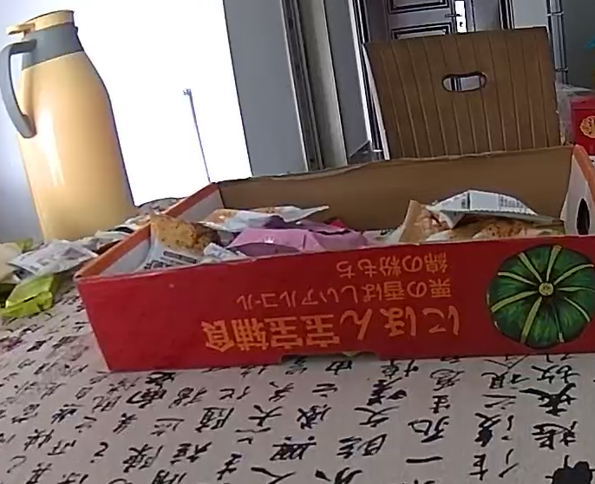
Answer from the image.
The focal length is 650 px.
the point at (x=538, y=458) range from camera = 10 in
depth reading for the point at (x=295, y=418) = 13 in
depth reading for the point at (x=510, y=249) = 12 in
straight-line distance the point at (x=326, y=48) to the point at (x=246, y=29) = 47 in
viewer distance to the point at (x=177, y=349) = 16 in
measured depth of the point at (x=183, y=81) = 120 in
distance from camera to the point at (x=326, y=48) = 167 in
